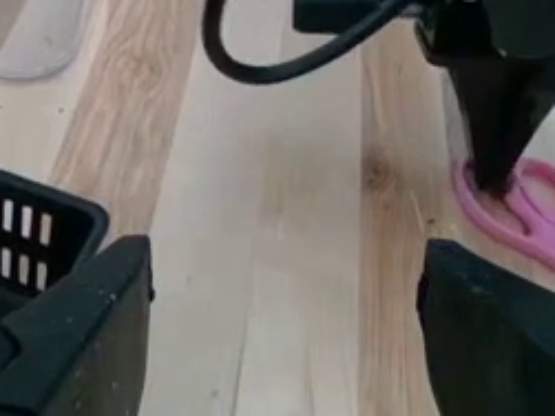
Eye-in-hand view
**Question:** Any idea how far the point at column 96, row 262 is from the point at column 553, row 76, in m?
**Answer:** Around 0.247 metres.

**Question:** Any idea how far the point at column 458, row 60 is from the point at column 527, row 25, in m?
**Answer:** Around 0.053 metres.

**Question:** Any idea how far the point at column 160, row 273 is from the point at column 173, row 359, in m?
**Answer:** Around 0.035 metres.

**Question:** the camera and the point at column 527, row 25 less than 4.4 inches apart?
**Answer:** no

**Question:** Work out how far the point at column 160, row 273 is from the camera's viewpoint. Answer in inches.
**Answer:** Somewhere near 11.0 inches.

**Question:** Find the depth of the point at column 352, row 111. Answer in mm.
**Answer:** I'd say 356 millimetres.

